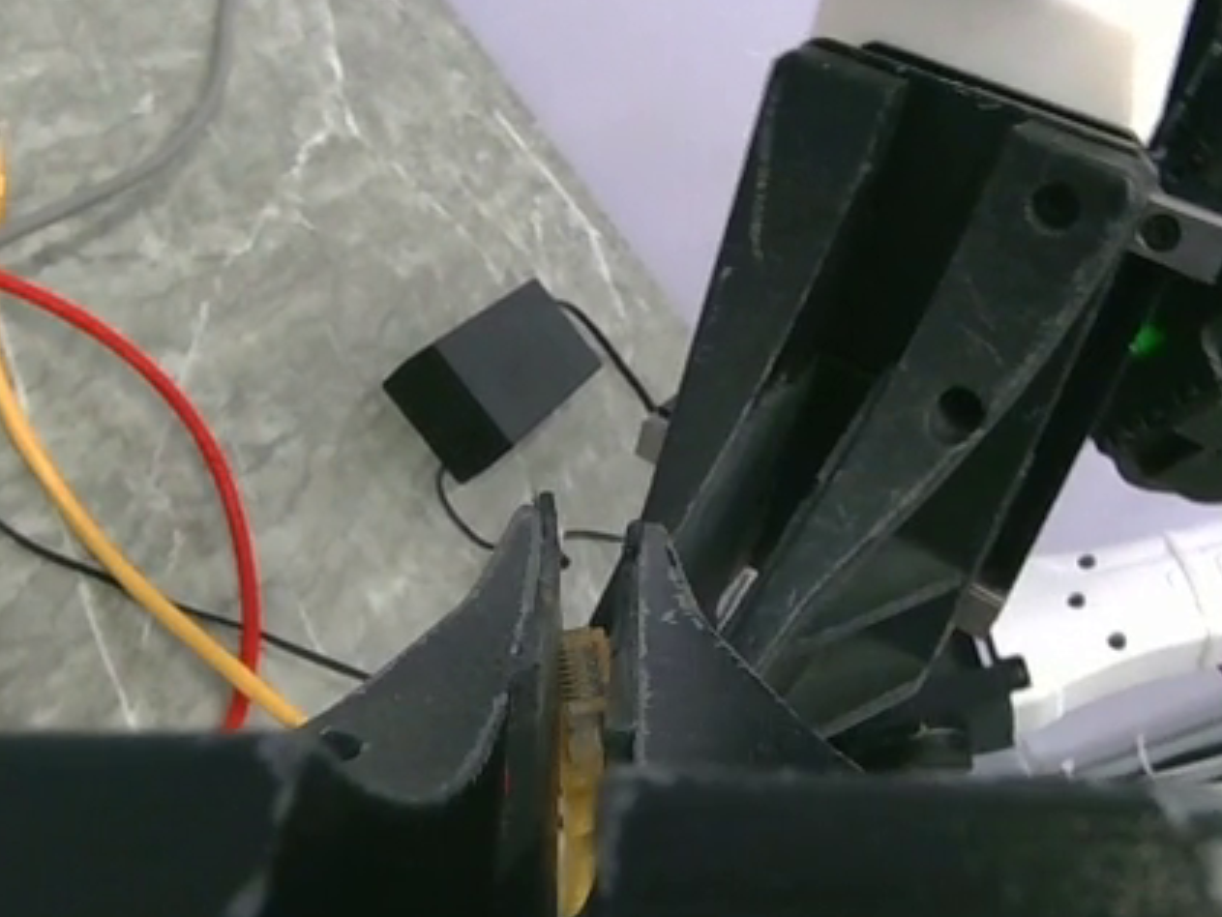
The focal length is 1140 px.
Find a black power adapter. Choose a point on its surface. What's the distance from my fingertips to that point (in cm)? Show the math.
Where the fingertips would meet: pixel (606, 546), depth ≈ 14.9 cm
Black power adapter: pixel (497, 375), depth ≈ 50.6 cm
Ahead = object depth - fingertip depth = 50.6 - 14.9 = 35.7 cm
Right of the fingertips ≈ -6.3 cm
Down from the fingertips ≈ -3.3 cm
Straight-line distance = sqrt(ahead^2 + right^2 + down^2) = sqrt(35.7^2 + (-6.3)^2 + (-3.3)^2) = 36.4 cm
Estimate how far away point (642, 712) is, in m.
0.084
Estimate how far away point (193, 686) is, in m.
0.364
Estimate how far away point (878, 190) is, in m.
0.183
